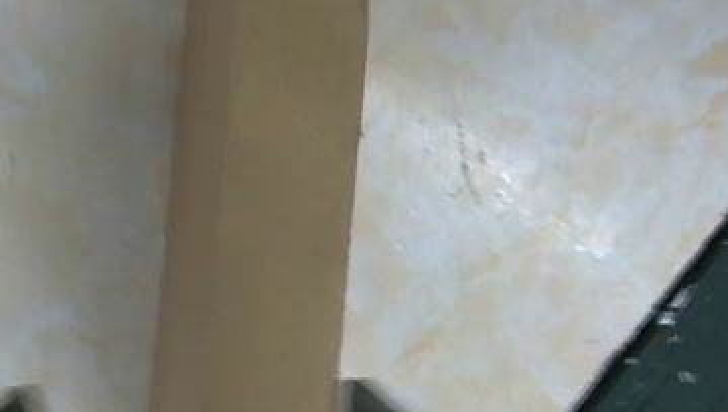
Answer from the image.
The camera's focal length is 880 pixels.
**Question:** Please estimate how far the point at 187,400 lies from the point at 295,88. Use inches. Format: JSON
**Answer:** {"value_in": 3.2}

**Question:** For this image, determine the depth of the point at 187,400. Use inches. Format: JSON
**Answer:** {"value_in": 8.5}

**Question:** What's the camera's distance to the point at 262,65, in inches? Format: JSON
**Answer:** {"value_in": 7.8}

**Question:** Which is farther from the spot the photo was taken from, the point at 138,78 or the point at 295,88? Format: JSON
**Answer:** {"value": "point at 138,78"}

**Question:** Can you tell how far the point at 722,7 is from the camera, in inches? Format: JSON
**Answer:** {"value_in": 15.0}

